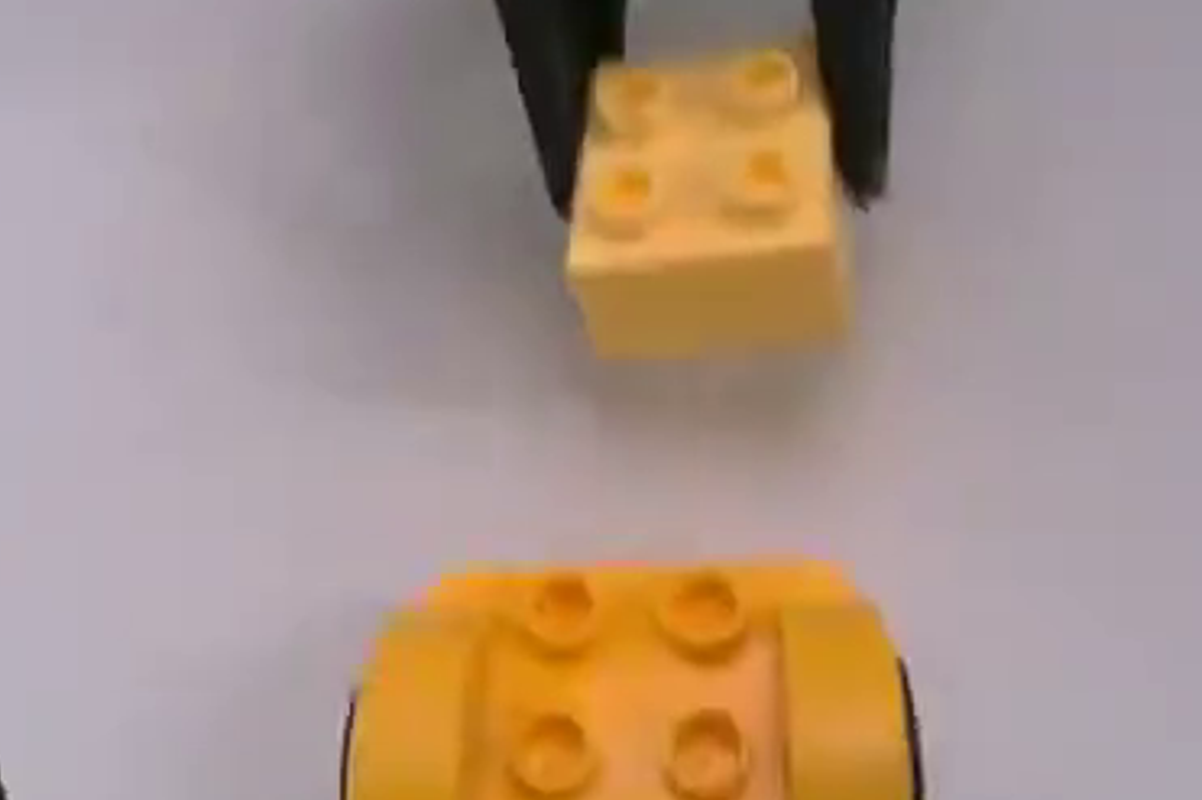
Ignore everything else; how wide is the orange-yellow block at x=707, y=215? Answer in a sentence.
Answer:
I'd estimate 32 mm.
Let me check the distance from the curved yellow brick at x=843, y=714 to the orange-yellow block at x=707, y=215. Answer in a sentence.
Answer:
That's roughly 59 mm.
